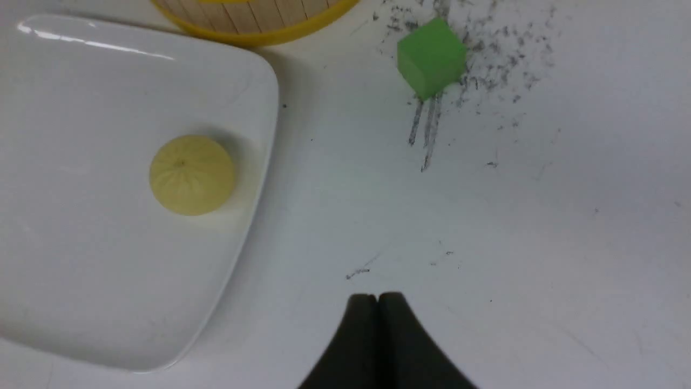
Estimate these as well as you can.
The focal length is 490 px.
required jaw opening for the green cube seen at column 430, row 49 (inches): 1.8
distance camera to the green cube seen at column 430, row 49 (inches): 13.0
